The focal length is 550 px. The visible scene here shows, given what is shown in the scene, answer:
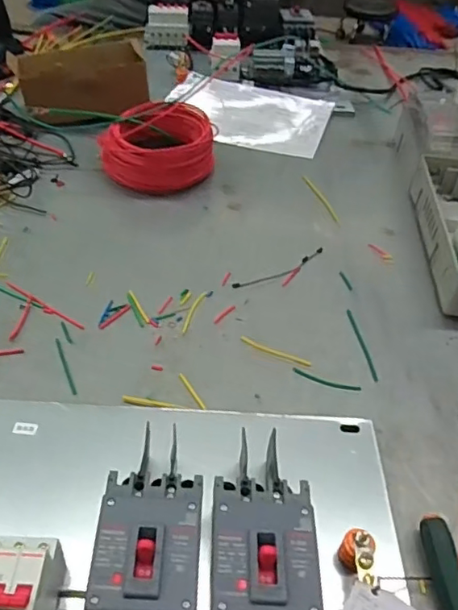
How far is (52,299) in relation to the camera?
67.2 cm

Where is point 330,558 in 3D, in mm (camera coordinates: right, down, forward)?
(84, 210, 448)

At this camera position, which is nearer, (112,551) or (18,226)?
(112,551)

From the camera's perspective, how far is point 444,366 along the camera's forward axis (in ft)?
2.043

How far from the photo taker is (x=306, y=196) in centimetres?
87.4

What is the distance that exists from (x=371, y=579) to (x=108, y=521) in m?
0.199

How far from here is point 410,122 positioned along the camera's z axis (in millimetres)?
971

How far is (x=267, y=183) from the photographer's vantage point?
901mm

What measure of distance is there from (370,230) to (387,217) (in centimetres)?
4.5

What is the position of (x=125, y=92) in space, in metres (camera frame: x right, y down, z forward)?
(-0.191, -0.392, 1.019)

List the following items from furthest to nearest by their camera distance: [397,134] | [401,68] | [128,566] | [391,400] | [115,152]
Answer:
[401,68]
[397,134]
[115,152]
[391,400]
[128,566]

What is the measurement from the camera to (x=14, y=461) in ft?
1.616

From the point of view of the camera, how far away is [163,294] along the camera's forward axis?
685 mm

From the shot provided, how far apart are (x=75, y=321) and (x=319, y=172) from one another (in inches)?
19.76

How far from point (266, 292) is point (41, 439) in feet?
1.091

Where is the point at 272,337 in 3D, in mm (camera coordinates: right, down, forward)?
(52, 38, 645)

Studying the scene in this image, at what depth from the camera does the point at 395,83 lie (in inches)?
48.40

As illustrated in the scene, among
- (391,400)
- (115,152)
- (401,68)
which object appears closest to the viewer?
(391,400)

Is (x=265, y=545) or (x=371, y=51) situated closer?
(x=265, y=545)

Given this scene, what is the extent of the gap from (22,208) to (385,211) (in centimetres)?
54.6

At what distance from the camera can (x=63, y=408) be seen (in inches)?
21.14

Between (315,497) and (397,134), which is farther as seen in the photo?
(397,134)

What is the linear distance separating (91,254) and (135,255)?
5.9 centimetres
